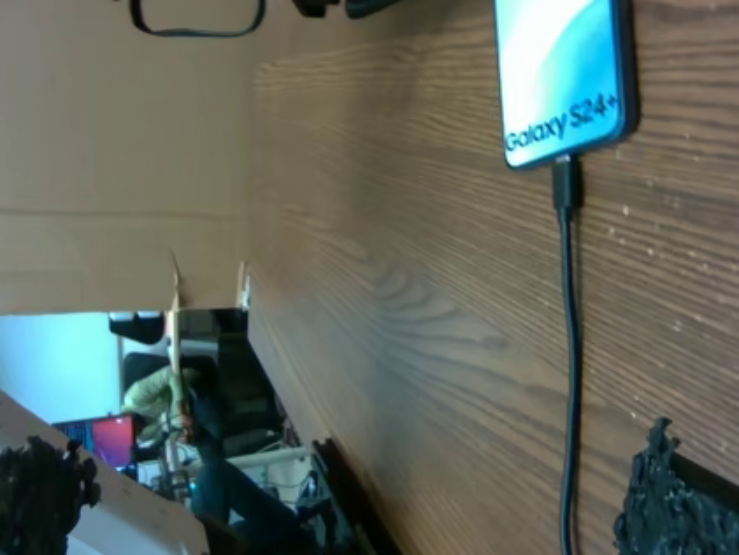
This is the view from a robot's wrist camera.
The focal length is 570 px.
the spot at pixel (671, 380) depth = 209 mm
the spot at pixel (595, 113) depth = 225 mm
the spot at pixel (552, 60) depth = 246 mm
